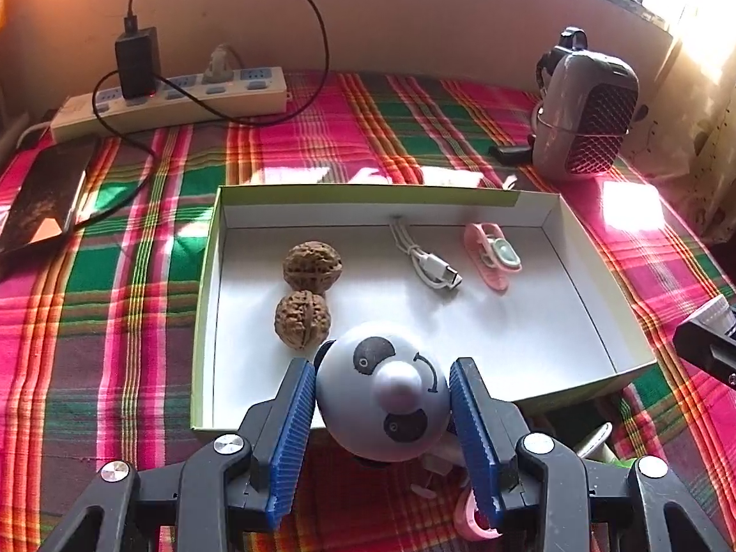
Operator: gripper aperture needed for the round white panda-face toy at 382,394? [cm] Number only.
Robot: 3.9
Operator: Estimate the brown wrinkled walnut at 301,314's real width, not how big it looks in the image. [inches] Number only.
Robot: 1.1
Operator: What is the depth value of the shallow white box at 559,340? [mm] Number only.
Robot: 228
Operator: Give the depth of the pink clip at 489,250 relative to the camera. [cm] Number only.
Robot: 24.1
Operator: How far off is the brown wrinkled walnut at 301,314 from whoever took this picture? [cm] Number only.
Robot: 18.4
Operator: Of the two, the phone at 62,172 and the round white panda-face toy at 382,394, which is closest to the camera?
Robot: round white panda-face toy
